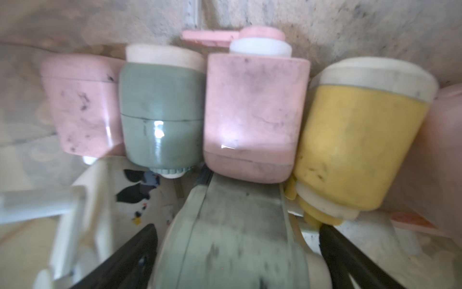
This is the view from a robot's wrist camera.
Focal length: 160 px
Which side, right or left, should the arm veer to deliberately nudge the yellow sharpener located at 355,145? right
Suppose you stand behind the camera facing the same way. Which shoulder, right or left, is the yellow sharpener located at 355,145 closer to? right
